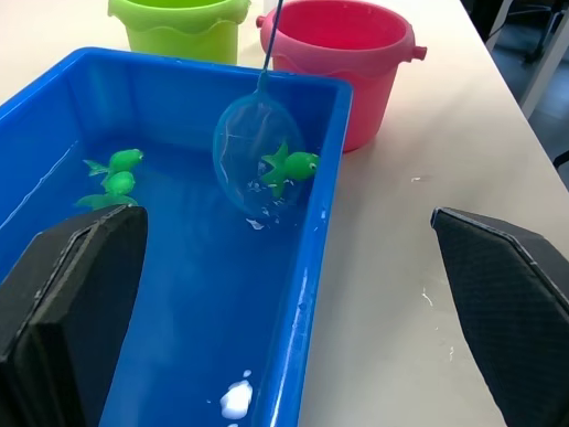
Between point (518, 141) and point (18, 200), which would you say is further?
point (518, 141)

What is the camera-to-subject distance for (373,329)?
0.22 meters

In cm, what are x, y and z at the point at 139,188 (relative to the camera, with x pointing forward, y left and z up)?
(28.0, 9.4, 1.7)

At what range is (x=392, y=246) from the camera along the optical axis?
262 mm

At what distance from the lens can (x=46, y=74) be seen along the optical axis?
0.26m

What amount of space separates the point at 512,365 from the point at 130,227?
0.242 feet

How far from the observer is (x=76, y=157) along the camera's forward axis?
29.0 centimetres

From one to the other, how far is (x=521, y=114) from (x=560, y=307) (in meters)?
0.40

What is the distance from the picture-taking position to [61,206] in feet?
0.87

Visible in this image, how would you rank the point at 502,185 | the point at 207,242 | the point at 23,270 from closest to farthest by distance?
the point at 23,270, the point at 207,242, the point at 502,185

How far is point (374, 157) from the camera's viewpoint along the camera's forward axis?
0.34m

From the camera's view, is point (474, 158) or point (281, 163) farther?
point (474, 158)

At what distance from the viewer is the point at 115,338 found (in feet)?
0.26

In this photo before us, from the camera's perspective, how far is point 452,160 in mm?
341

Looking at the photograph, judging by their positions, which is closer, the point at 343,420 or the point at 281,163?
the point at 343,420

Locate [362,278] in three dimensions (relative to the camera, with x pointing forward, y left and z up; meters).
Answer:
(0.241, -0.042, -0.035)

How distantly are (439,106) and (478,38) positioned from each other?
19.1cm

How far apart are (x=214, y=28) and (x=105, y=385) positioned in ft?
0.99

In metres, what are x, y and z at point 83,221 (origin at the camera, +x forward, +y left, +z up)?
(0.077, 0.036, -0.001)

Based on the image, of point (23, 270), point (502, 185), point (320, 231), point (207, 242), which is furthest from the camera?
point (502, 185)

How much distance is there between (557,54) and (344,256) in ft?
4.09

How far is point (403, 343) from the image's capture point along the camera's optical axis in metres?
0.21

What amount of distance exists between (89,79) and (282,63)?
13.0 cm
